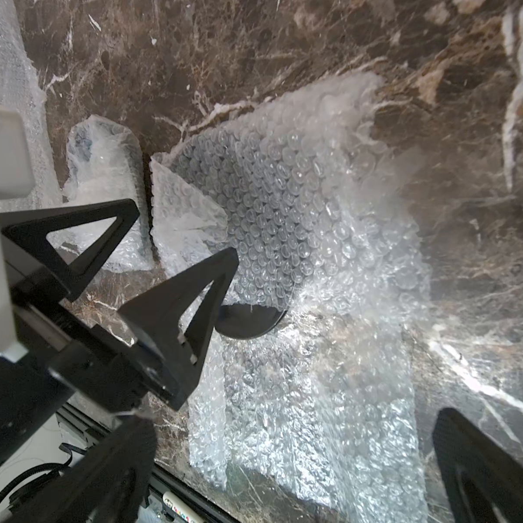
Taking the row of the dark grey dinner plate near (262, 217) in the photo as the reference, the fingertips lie below it.
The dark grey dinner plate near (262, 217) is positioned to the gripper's left.
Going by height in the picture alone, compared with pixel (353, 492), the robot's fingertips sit higher.
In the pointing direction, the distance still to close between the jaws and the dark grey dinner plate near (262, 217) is 5.4 inches.
